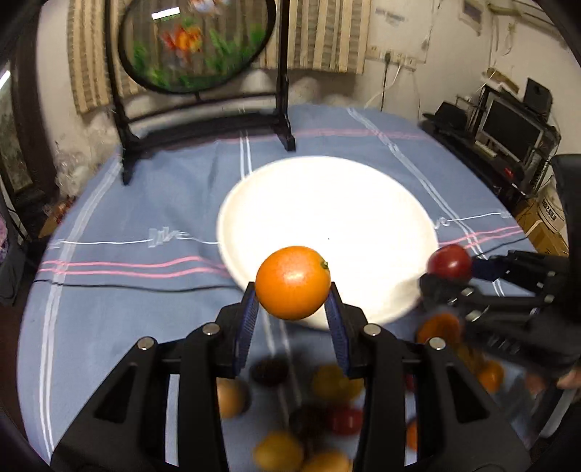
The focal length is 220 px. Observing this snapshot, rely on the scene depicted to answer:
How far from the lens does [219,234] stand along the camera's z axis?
0.221 metres

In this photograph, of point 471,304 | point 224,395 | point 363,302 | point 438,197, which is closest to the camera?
point 471,304

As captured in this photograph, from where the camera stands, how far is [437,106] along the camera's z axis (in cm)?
104.4

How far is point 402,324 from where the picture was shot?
0.628ft

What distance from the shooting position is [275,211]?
0.930 feet

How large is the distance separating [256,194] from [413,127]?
0.551m

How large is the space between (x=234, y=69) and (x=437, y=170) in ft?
1.473

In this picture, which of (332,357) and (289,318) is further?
(332,357)

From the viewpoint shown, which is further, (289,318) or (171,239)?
(171,239)

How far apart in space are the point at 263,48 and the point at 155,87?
0.703ft

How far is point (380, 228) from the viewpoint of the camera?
274mm

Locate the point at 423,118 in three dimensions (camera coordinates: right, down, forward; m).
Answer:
(0.843, -0.709, 1.107)

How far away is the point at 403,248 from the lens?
9.77 inches

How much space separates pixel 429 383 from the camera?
4.7 cm

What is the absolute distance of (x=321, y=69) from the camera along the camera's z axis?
0.746 metres

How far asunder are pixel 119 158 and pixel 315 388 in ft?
1.857

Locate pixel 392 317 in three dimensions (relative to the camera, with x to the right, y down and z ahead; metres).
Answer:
(0.087, 0.074, 0.165)

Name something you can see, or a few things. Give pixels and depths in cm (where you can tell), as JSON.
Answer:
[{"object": "white plate", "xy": [326, 203], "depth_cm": 30.0}, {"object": "blue cloth", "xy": [108, 224], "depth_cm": 26.1}, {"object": "round painted screen", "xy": [195, 43]}]
